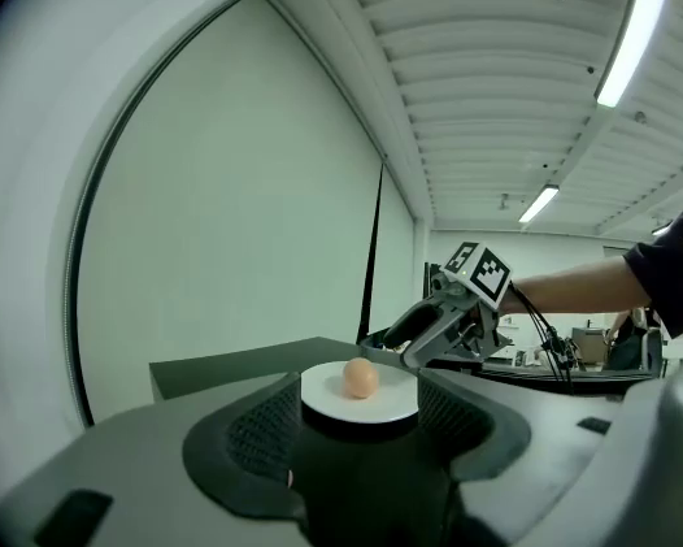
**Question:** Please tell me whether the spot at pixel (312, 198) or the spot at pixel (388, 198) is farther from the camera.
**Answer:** the spot at pixel (388, 198)

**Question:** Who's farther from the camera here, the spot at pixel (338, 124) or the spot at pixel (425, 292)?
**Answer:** the spot at pixel (425, 292)

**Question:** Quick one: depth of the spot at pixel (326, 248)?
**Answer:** approx. 1.11 m

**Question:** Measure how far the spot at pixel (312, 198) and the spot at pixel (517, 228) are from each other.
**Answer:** approx. 4.26 m

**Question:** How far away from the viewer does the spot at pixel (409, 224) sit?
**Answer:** approx. 2.96 m

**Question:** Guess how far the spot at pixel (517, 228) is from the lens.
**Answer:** approx. 3.03 m

